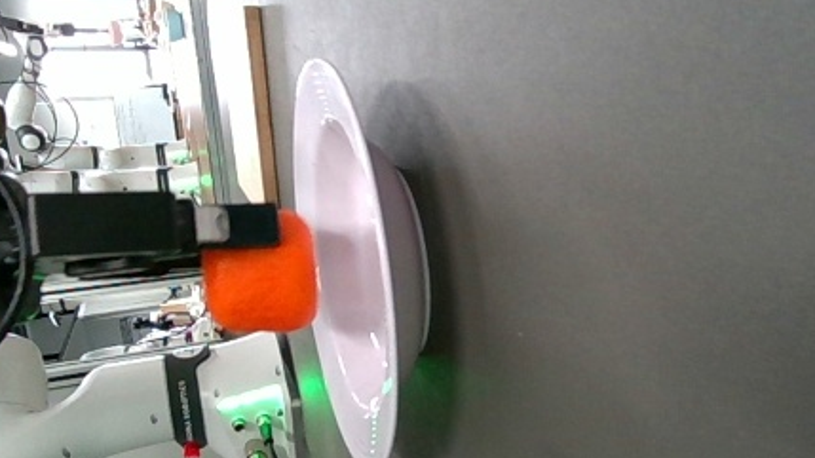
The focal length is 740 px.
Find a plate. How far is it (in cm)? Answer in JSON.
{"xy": [356, 202], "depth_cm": 42.9}
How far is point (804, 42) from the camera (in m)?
0.134
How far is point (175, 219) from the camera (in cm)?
36.0
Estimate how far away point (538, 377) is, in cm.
25.7
